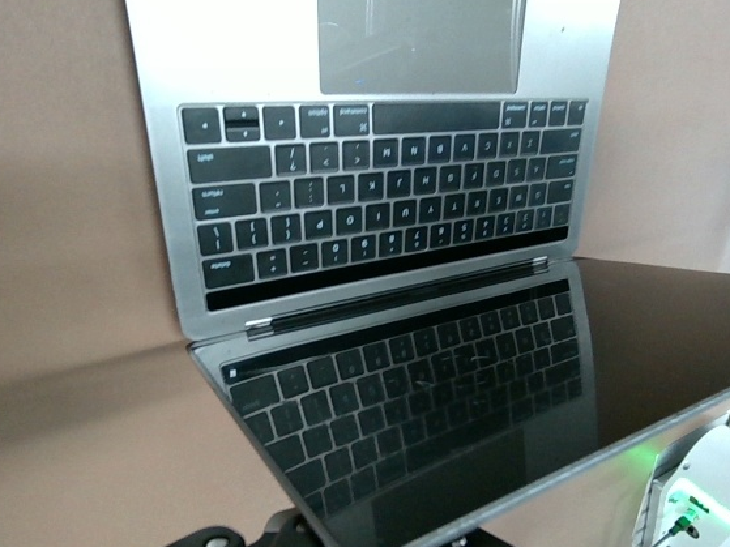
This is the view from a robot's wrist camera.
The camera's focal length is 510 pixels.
### Who is nearer to the camera, the surface at x=564, y=217 or the surface at x=358, y=161?
The surface at x=358, y=161 is closest.

### How far back from the lens is the surface at x=370, y=488? Measure in inches.
About 5.2 inches.

### From the camera's point of view, is the surface at x=22, y=208 more than 20 inches away? Return a boolean.
false

### Which is farther out, the surface at x=713, y=504 or the surface at x=158, y=41?
Farther: the surface at x=713, y=504

### i need the depth for the surface at x=239, y=187
Measure in inches.
10.1 inches, roughly.

### How far would I have to move to get from the surface at x=22, y=208 to the surface at x=713, y=504 in a straight line? Measure in inches.
30.7 inches or so.

